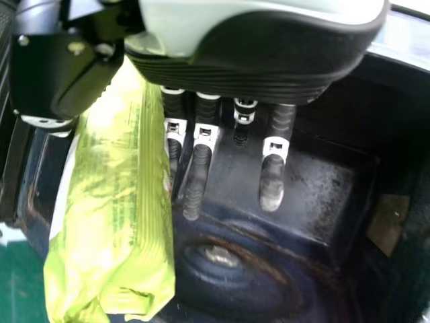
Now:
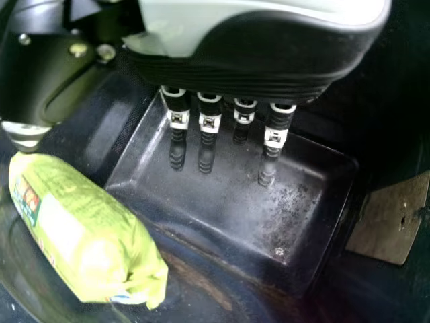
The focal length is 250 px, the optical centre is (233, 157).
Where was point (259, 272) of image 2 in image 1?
[306, 253]
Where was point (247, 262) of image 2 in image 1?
[296, 245]
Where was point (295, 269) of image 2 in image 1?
[334, 248]
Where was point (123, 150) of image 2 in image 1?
[187, 166]
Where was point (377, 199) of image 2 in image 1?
[386, 201]
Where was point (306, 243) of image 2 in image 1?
[341, 227]
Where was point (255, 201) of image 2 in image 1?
[299, 197]
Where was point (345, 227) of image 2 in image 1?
[368, 216]
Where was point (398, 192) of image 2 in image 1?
[395, 202]
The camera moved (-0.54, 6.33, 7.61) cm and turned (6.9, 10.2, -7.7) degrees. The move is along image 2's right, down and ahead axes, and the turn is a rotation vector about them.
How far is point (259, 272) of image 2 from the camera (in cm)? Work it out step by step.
In image 1: (306, 253)
Lens distortion: too large to triangulate
Estimated depth: about 28.1 cm
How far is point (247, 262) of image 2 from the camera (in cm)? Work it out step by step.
In image 1: (296, 245)
Lens distortion: too large to triangulate
Estimated depth: about 29.1 cm
